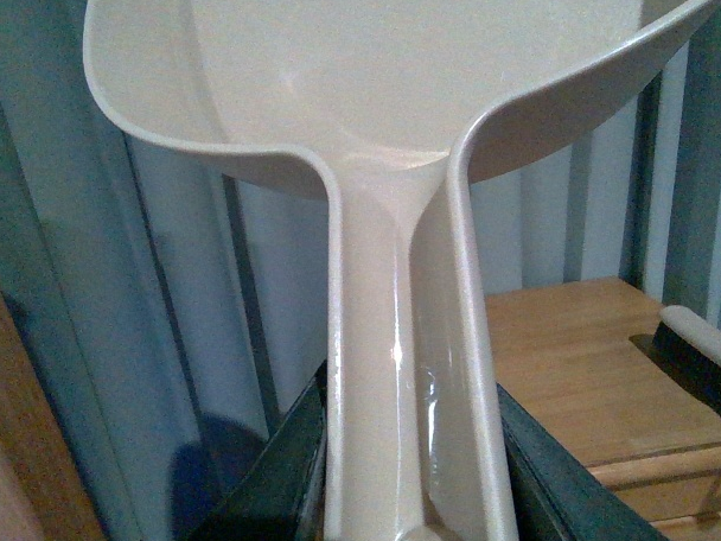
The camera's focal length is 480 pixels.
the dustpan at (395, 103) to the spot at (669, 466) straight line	44.6 cm
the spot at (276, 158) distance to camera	10.1 cm
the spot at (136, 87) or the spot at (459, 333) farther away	The spot at (136, 87)
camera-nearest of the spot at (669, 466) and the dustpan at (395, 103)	The dustpan at (395, 103)
